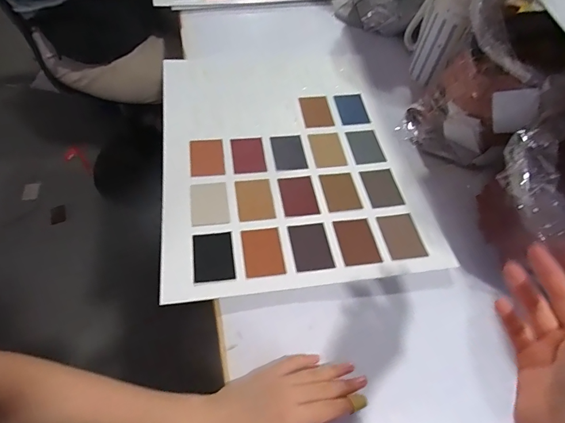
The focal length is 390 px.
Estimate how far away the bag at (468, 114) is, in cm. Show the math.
Endpoints: (499, 67), (422, 152)
True size ≈ 15.5 cm
Size in the image = √((499 − 422)² + (152 − 67)²) = 115 px
Distance = focal length × true size / size in the image = 390 × 15.5 / 115 = 52.6 cm
